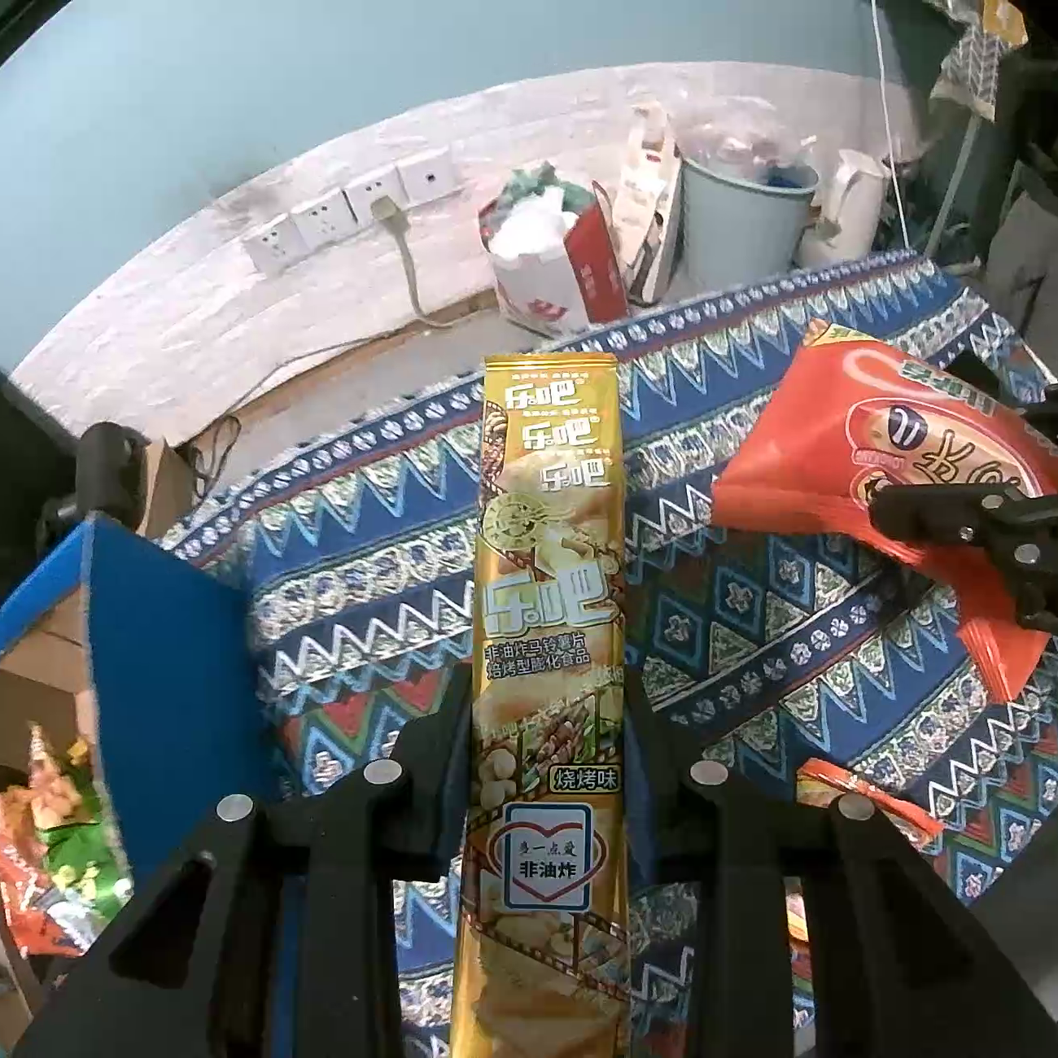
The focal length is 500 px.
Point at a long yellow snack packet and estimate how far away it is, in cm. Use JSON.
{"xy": [542, 968], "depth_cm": 7.6}
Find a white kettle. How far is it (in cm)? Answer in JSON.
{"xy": [854, 200], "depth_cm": 66.0}
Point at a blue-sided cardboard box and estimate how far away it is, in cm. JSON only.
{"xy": [121, 648], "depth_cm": 14.0}
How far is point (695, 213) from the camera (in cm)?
64.7
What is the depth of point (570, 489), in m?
0.126
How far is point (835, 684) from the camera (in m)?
0.211
